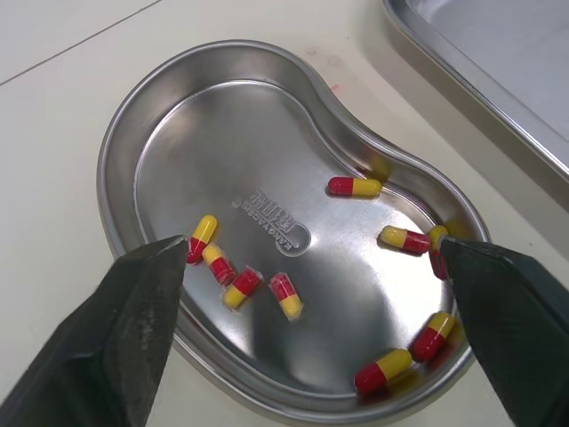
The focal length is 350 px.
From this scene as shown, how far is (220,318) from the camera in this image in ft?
0.475

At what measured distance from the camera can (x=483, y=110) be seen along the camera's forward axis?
15.4 centimetres

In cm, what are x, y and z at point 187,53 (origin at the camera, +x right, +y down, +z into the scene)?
(-4.9, -7.9, 17.1)

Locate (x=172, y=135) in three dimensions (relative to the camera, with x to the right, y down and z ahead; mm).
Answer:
(-58, -40, 178)

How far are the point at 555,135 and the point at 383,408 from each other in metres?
0.118

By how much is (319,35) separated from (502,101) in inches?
4.13

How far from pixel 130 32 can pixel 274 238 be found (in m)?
0.169

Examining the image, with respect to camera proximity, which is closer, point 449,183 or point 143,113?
point 449,183

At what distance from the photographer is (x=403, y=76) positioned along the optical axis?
179 mm

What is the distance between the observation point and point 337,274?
145 mm

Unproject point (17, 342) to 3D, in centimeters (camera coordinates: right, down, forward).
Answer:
(-11.6, 5.5, 15.0)

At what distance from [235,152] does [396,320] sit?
10.5cm

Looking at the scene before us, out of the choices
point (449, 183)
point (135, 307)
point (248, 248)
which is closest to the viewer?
point (135, 307)

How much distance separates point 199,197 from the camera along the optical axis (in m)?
0.166

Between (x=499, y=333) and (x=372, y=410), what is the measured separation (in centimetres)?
5.9

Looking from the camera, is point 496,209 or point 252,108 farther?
point 252,108

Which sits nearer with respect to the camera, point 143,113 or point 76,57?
point 143,113

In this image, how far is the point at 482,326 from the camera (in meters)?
0.080

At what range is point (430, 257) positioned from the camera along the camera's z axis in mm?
139

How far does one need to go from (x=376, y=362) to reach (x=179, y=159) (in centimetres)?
12.7

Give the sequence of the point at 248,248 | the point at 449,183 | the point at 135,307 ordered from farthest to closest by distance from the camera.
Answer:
the point at 248,248 → the point at 449,183 → the point at 135,307

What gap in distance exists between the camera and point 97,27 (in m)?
0.225

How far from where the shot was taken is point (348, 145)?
0.153m
